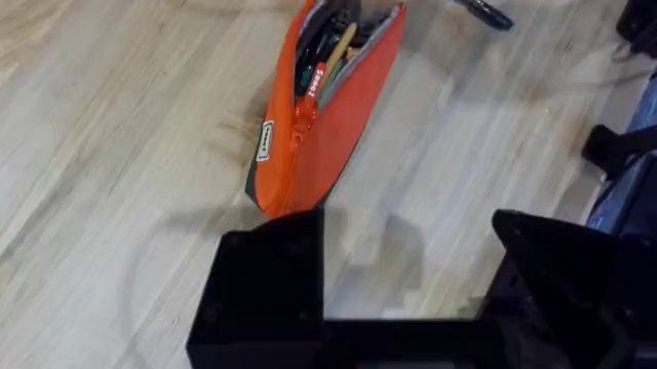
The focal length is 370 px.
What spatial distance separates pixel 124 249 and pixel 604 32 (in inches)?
23.63

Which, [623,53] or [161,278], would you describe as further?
[623,53]

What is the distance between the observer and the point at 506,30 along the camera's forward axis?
43.8 cm

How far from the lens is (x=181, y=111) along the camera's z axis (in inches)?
14.60

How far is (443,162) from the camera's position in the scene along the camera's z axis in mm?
410

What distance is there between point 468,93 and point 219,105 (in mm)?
275

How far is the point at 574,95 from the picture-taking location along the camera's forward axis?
17.57 inches

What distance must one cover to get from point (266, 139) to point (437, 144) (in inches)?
7.61

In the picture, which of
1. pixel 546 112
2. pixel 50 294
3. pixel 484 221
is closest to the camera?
pixel 50 294

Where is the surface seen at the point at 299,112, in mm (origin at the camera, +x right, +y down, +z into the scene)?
(-21, -60, 297)

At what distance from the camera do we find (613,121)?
17.74 inches

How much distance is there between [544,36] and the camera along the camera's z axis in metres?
0.449

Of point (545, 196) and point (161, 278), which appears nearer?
point (161, 278)

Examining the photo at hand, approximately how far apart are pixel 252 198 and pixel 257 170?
37mm

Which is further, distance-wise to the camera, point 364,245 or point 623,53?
point 623,53

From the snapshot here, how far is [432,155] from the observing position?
1.341 ft

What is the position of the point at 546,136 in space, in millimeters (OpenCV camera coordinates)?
(257, -60, 434)

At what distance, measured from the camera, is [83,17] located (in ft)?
1.202

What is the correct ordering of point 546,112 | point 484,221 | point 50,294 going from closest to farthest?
point 50,294 → point 484,221 → point 546,112

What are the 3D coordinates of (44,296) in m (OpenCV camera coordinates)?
(-0.251, 0.097, 0.333)

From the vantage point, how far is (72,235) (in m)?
0.342

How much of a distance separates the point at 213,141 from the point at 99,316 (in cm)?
19.0

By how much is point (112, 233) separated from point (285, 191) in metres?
0.174
